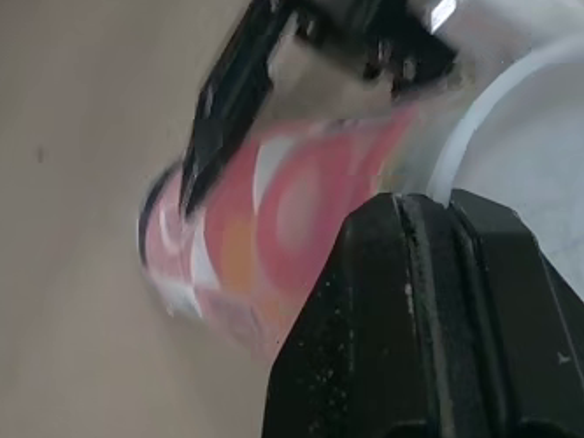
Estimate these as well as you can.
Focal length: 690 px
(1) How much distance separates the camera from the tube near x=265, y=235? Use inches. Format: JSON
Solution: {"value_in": 6}
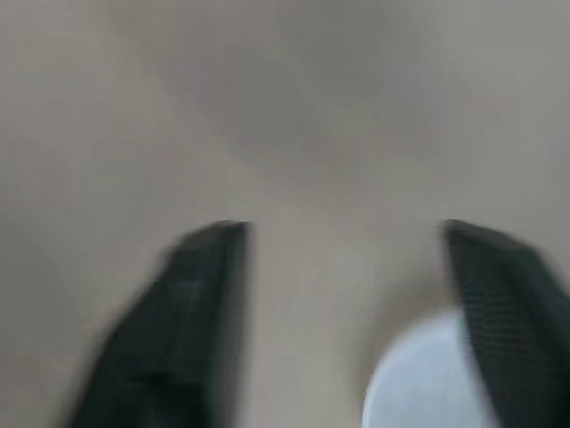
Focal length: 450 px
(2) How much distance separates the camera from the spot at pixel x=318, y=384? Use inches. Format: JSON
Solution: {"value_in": 6}
